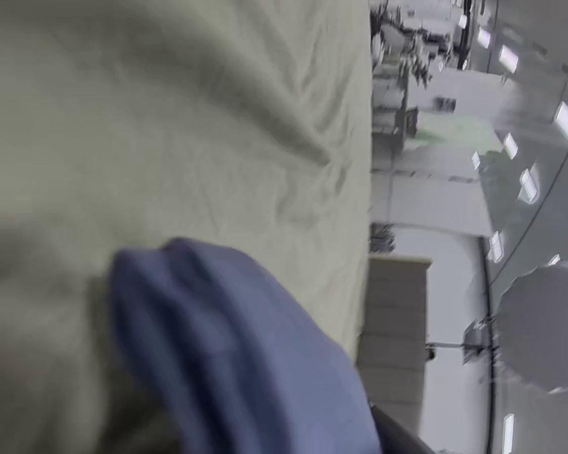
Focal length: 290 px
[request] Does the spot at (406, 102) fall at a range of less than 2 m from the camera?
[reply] nope
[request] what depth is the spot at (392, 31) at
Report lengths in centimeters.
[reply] ~310.8 cm
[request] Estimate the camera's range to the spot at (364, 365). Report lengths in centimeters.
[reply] ~118.0 cm
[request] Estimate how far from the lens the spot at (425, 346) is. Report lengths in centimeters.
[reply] ~116.9 cm
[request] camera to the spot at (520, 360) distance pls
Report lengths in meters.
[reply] ~1.156 m
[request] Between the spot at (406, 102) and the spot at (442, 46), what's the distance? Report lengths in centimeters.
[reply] ~95.1 cm
